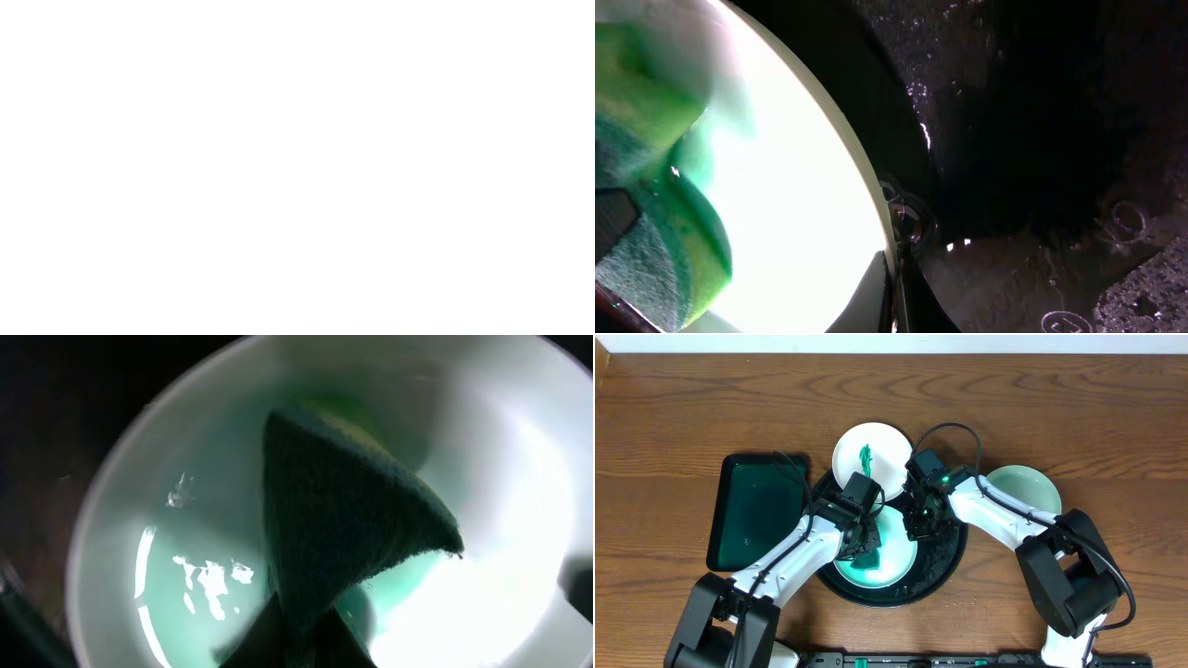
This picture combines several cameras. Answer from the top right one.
The plate at (799, 176) closer than 0.089 metres to the fingertips? Reply YES or NO.
Answer:
YES
Which way must you shift to be aligned with the sponge at (651, 231): left or right? Tell me briefly.
Answer:
To grasp the sponge at (651, 231), the jaws have to slide left.
Before grasping the wet tray at (1040, 139), does the gripper need to go left? Reply YES or NO.
Answer:
NO
